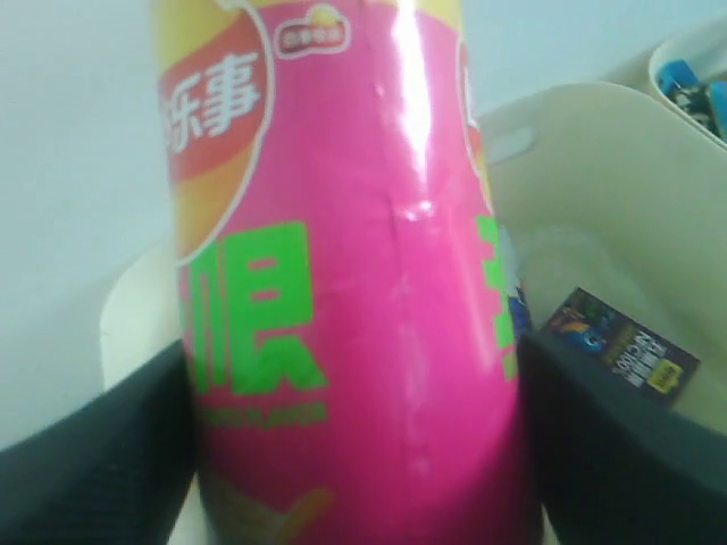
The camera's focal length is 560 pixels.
### Taking depth into account, what's the distance between the spot at 66,140 and the spot at 623,254?
A: 160.5 cm
B: 62.0 cm
C: 38.6 cm
D: 99.8 cm
C

### what depth is the spot at 76,227 at
A: 14.2 cm
B: 31.1 cm
C: 68.0 cm
D: 148.9 cm
B

### Compare the depth of the spot at 66,140 and the spot at 501,444. Which is farther?
A: the spot at 501,444
B: the spot at 66,140
B

### Is the spot at 27,362 nearer than 20 cm to the camera or not?
A: Yes
B: No
B

